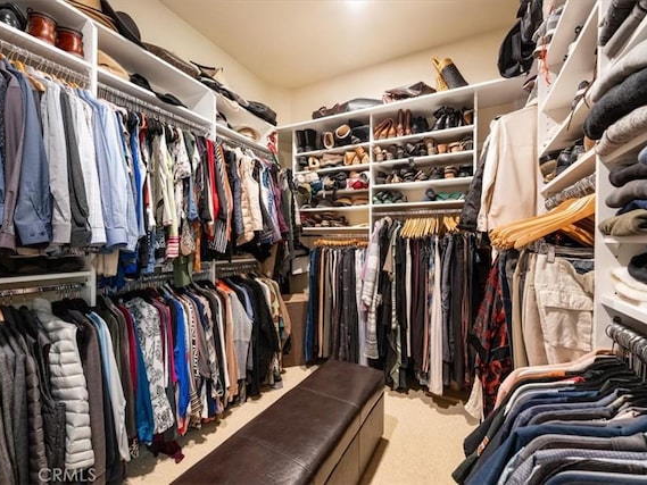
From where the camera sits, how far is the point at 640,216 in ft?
1.96

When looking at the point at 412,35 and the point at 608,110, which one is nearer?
the point at 608,110

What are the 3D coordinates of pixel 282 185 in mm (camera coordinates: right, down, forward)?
(-370, -513, 2584)

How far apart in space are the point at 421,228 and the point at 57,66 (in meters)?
2.45

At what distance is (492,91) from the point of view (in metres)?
2.27

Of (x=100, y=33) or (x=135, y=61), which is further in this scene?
(x=135, y=61)

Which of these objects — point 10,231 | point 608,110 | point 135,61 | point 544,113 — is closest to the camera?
point 608,110

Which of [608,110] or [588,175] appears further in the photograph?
[588,175]

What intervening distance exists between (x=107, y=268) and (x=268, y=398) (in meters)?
1.51

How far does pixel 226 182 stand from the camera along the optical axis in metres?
1.97

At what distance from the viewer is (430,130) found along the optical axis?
2.59m

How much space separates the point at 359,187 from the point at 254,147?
108cm

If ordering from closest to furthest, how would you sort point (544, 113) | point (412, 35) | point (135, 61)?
point (544, 113), point (135, 61), point (412, 35)

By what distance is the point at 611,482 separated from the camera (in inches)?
16.0

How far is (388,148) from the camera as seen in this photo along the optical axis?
2763 mm

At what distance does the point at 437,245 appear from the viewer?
7.10 ft

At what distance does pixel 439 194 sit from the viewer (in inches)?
99.6

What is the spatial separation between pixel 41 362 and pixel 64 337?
11 cm

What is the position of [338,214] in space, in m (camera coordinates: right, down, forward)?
(0.16, -0.32, 3.18)

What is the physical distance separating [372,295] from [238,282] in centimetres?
110

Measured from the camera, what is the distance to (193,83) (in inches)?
81.9

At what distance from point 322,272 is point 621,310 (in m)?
2.09

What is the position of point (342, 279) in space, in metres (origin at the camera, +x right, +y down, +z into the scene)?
(0.17, 0.33, 2.55)
